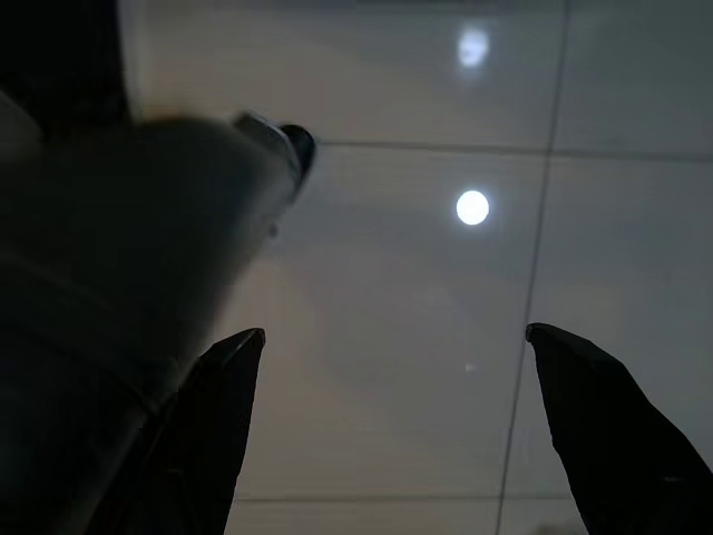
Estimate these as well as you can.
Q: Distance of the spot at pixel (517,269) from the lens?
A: About 0.59m.
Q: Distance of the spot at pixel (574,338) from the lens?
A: About 0.10m.
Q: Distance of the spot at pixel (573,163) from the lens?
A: About 0.57m.
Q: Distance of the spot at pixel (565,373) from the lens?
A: About 0.10m.
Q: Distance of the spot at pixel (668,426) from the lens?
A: About 0.07m.
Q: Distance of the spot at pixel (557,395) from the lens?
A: About 0.10m.
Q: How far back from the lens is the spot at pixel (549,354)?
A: About 0.10m.
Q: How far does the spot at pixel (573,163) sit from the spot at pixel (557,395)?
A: About 0.55m.
